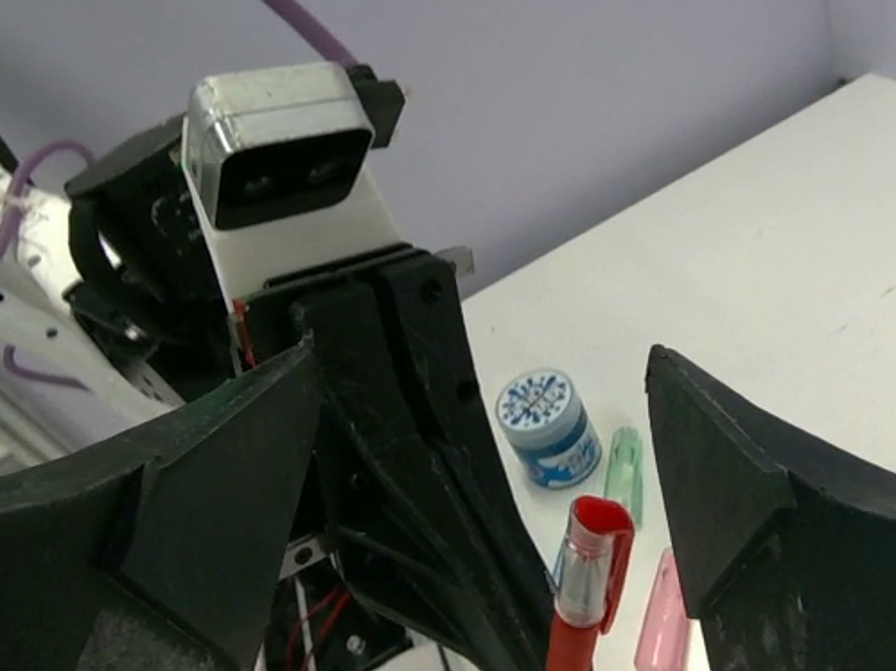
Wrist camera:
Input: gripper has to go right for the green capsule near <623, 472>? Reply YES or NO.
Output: YES
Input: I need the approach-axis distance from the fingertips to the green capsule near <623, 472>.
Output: Roughly 14.2 cm
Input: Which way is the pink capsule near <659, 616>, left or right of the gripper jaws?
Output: Right
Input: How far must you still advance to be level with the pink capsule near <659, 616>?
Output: Roughly 3.5 cm
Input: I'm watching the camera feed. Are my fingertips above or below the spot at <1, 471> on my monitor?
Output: Above
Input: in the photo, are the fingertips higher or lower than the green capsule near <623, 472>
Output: Higher
